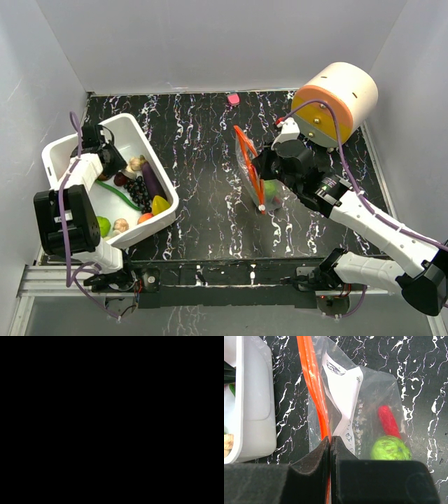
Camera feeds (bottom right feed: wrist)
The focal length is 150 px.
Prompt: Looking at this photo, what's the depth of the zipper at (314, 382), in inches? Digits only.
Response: 5.0

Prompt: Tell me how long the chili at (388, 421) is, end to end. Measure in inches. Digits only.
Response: 3.0

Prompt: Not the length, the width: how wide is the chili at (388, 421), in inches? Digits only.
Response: 1.3

